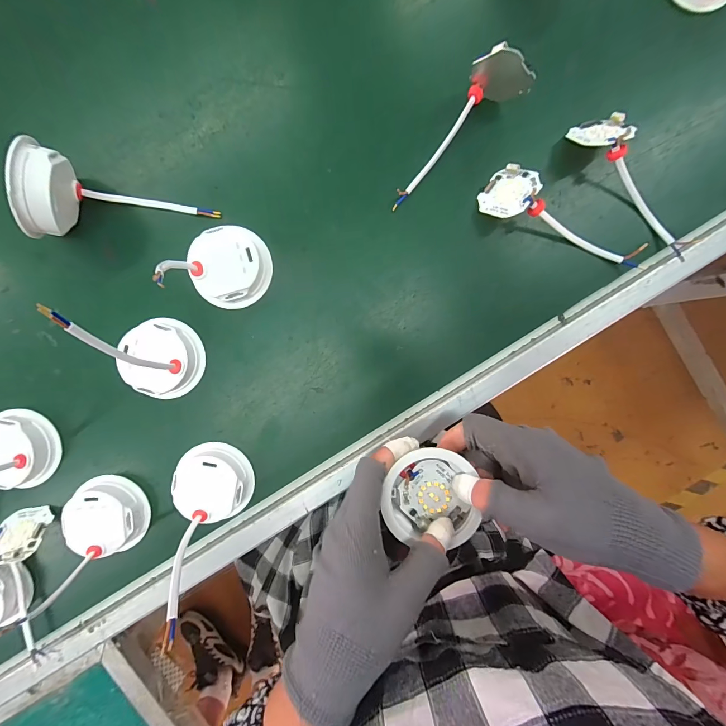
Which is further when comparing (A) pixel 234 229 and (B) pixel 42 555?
(B) pixel 42 555

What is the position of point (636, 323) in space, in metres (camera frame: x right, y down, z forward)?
(0.813, -0.119, 1.019)

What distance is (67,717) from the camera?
351 millimetres

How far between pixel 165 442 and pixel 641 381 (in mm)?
1307

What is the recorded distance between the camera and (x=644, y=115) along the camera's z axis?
1.042 ft

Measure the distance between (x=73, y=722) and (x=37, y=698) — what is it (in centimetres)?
4.4

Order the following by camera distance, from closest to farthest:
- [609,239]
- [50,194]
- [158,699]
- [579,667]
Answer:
[579,667] < [50,194] < [609,239] < [158,699]

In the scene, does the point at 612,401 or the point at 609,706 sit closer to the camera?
the point at 609,706

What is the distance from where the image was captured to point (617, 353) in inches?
42.04

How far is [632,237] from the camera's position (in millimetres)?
321

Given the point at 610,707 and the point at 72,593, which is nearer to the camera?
the point at 610,707

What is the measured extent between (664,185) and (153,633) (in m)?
0.717

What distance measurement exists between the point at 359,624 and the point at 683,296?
76.0cm

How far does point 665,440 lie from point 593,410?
276 mm

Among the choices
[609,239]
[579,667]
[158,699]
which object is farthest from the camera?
[158,699]

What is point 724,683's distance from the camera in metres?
0.193

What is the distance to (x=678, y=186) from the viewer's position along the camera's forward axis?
31.8 centimetres

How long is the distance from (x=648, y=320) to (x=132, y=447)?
126.6 centimetres

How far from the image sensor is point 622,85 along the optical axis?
0.315 metres

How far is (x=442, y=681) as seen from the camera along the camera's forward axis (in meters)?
0.199

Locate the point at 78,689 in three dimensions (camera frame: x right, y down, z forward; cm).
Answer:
(-29.0, 33.3, 35.0)

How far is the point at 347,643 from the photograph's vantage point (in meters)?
0.193

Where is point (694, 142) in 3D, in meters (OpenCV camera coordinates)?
(0.307, -0.205, 0.318)
